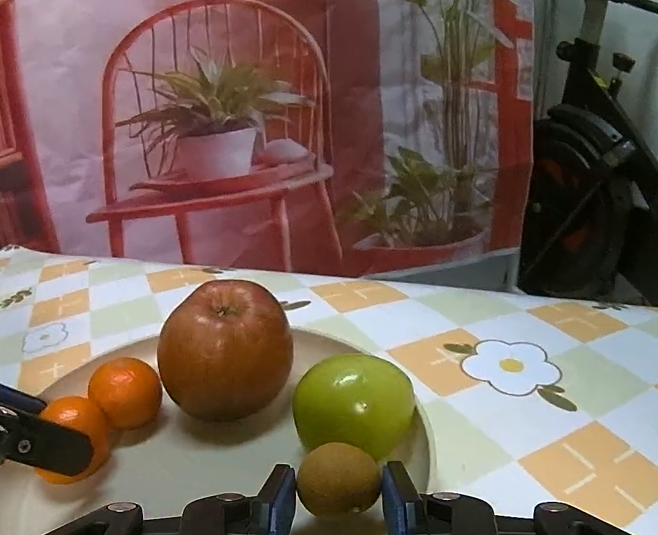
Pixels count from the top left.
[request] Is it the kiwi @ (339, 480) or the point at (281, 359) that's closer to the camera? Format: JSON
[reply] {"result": "kiwi @ (339, 480)"}
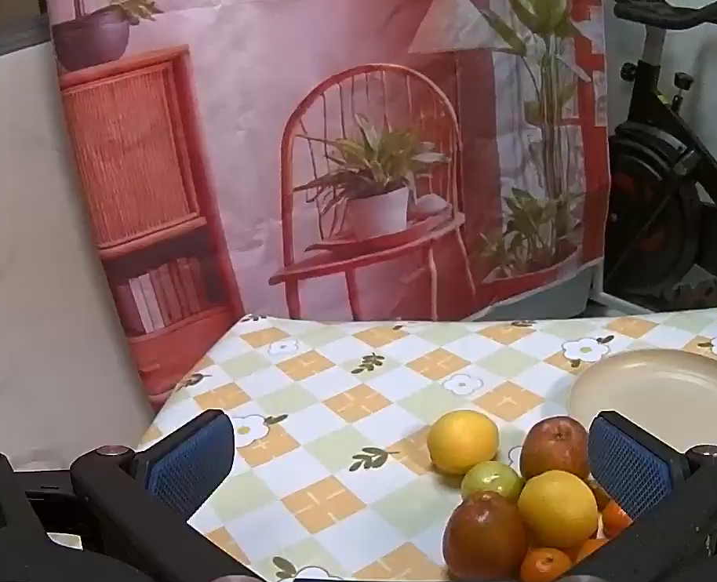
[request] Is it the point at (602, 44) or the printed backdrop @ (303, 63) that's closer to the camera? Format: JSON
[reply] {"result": "printed backdrop @ (303, 63)"}
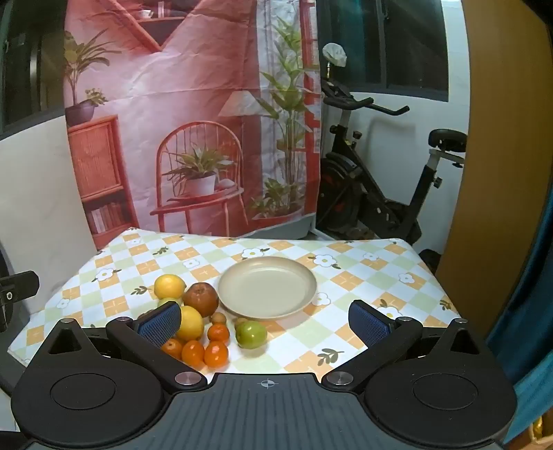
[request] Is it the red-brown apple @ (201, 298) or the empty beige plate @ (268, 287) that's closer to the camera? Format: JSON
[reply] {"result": "red-brown apple"}
